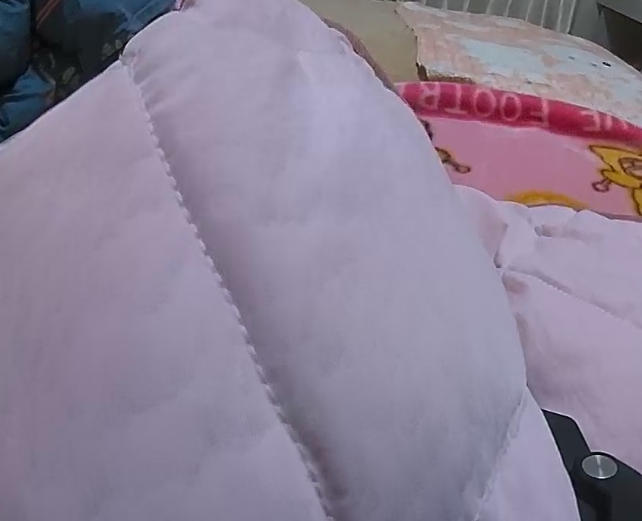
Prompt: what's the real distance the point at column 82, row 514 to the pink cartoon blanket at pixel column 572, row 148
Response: approximately 64.4 cm

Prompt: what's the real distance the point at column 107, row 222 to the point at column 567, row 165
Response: approximately 56.5 cm

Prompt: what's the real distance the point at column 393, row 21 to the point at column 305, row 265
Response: approximately 126.3 cm

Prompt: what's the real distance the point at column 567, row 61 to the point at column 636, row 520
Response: approximately 123.5 cm

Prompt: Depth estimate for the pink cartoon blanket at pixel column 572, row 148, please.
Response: approximately 54.7 cm

